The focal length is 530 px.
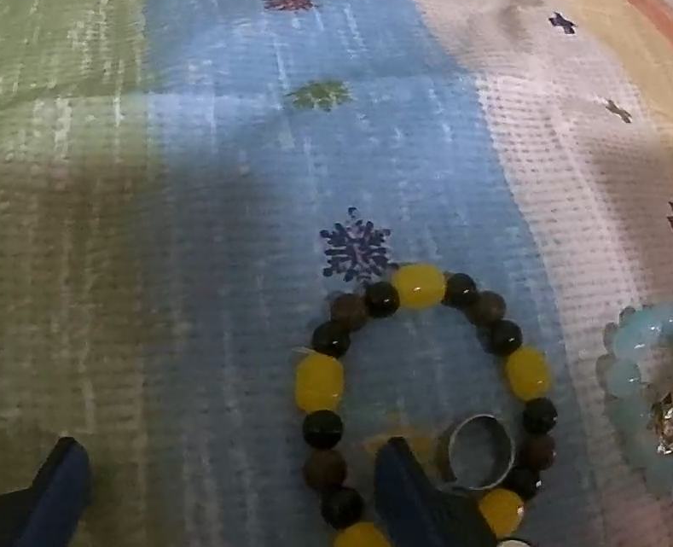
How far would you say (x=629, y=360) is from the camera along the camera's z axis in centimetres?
14.8

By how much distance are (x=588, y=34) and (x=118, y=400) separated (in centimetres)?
27.5

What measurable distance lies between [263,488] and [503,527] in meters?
0.061

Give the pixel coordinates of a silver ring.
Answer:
[479, 451]

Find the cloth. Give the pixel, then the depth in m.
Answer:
[52,139], 0.142 m

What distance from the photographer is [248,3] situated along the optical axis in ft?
0.635

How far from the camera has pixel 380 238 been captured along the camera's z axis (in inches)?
5.88

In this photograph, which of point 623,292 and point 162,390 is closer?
point 162,390

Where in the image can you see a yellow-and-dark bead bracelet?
(329, 352)

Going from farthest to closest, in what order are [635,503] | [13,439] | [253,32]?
[253,32], [635,503], [13,439]

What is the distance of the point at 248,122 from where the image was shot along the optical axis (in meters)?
0.160

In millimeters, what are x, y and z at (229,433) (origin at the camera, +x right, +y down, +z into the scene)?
(-24, 37, 114)

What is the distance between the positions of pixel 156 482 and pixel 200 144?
0.098 m

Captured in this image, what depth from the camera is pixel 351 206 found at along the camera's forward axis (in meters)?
0.152

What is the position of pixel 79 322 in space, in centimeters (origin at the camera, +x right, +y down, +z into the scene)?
(-6.3, 1.2, 11.8)

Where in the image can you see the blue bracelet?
(641, 343)

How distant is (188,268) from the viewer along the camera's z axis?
0.133 metres

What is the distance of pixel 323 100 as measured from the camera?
171 mm

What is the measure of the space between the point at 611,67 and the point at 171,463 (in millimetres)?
259

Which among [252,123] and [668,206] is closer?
[252,123]

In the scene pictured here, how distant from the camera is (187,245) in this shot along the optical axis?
5.35 inches
